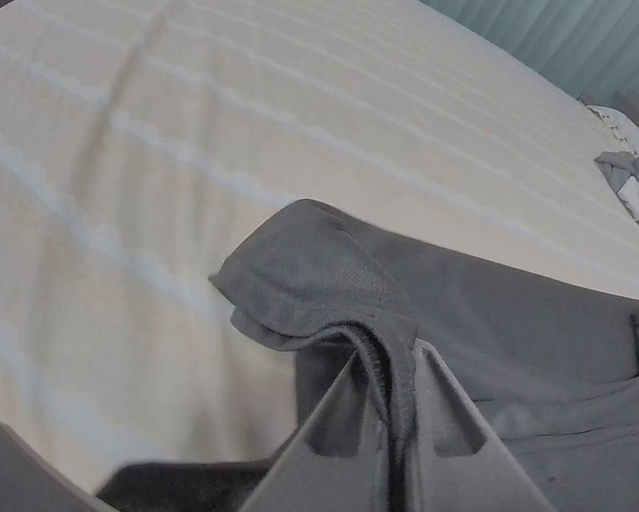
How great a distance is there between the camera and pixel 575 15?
0.707 meters

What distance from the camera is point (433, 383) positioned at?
68 mm

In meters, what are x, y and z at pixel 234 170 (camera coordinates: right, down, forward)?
(-0.057, -0.053, 0.185)

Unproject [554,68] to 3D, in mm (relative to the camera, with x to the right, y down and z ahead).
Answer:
(1211, -970, 972)

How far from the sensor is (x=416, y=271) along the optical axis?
168 millimetres

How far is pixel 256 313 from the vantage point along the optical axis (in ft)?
0.424

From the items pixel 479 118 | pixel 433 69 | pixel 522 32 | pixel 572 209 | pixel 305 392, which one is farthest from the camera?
pixel 522 32

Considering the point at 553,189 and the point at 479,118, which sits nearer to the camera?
the point at 553,189

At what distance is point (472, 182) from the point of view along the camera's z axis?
0.250 metres

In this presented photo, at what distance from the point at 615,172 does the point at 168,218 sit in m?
0.773

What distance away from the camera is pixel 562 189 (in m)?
0.306

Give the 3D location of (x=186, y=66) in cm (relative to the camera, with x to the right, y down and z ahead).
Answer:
(-13.0, -16.0, 22.3)

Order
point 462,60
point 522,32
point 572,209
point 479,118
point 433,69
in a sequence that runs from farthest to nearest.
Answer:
point 522,32, point 462,60, point 433,69, point 479,118, point 572,209

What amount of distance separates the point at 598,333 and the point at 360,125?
28.6 cm

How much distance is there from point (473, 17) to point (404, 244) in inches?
59.94

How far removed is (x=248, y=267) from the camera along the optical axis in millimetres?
135

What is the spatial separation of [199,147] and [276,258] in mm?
109

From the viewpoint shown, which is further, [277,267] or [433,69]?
[433,69]

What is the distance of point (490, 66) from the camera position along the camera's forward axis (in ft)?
1.787

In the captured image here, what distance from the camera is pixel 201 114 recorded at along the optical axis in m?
0.201

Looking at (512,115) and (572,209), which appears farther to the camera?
(512,115)

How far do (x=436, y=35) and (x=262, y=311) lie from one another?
0.763 metres

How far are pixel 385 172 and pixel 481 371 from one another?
0.526 feet
